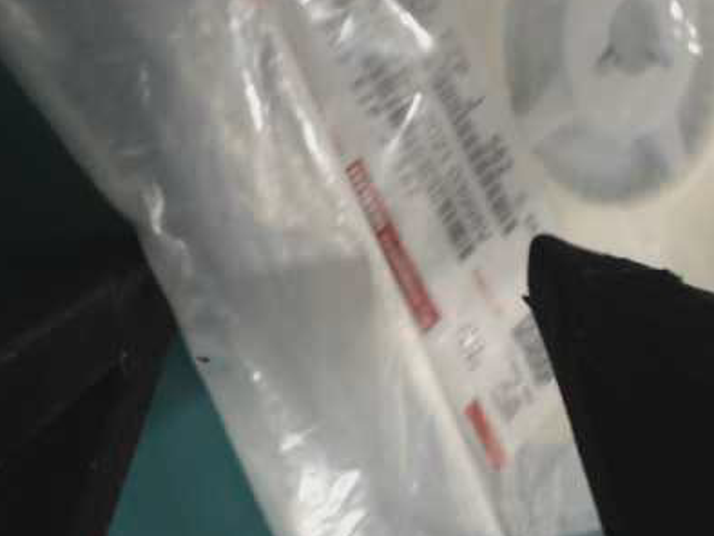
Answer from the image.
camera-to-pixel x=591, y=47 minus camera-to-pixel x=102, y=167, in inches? 1.1 in.
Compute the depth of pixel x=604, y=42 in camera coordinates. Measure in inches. 7.4 in.
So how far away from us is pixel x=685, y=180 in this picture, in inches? 8.2 in.
